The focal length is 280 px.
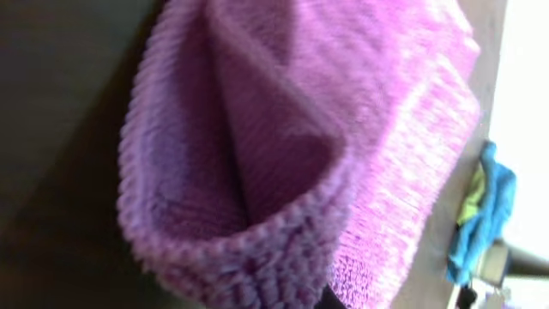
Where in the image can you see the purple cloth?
(292, 154)

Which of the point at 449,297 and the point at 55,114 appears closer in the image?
the point at 55,114

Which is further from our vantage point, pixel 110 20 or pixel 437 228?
pixel 437 228

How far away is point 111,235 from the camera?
6.2cm

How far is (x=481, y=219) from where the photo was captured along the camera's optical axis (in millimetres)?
514

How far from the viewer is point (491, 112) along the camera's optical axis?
537 millimetres

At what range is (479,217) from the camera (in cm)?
51.5

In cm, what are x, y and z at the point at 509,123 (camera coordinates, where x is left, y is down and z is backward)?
(-50.3, -7.0, -59.7)

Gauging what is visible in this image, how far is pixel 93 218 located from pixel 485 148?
0.723 m

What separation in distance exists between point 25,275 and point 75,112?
0.032 meters

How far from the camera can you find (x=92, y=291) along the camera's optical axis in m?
0.062

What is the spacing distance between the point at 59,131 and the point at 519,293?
1.483 meters

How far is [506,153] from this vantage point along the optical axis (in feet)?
2.196

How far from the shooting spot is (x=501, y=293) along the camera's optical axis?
39.23 inches

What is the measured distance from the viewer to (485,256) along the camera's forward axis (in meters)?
1.077

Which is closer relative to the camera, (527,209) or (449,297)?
(449,297)

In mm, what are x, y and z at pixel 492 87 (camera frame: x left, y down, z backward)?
(-371, -115, -473)
